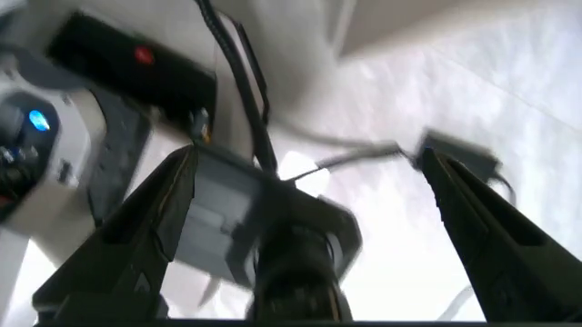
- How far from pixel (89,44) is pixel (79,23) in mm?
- roughly 37 millimetres
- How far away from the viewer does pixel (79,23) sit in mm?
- roughly 495 millimetres
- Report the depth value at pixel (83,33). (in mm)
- roughly 497 millimetres
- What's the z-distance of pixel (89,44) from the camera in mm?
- roughly 500 millimetres
